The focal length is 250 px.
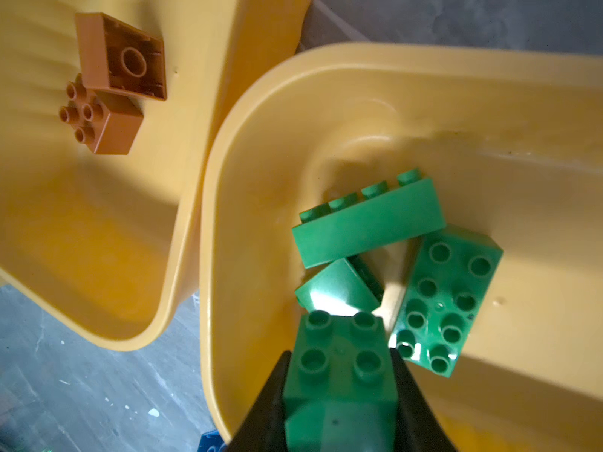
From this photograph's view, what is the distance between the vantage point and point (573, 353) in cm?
10.7

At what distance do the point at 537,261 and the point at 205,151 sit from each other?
0.478 feet

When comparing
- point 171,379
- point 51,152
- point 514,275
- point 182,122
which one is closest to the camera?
point 514,275

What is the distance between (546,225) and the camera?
0.327ft

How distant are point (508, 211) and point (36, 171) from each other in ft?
0.91

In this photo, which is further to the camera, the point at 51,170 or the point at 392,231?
the point at 51,170

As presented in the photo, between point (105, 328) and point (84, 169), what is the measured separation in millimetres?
121

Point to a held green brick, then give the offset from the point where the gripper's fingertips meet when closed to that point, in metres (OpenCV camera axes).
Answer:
[338, 352], offset (0.001, -0.009, -0.014)

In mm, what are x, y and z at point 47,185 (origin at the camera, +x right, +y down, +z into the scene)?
(-165, -26, 190)

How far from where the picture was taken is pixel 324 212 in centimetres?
11.5

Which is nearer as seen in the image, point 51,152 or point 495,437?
point 495,437

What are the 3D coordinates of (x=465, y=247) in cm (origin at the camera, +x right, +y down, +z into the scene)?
(6.9, 0.8, 9.8)

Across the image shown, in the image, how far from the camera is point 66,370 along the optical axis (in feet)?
0.99

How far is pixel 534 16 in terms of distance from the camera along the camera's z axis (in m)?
0.09

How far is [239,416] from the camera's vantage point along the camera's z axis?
0.394ft

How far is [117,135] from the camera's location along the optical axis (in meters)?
0.17

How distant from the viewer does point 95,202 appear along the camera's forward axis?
20.3cm

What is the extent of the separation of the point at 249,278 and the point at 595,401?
0.18 m
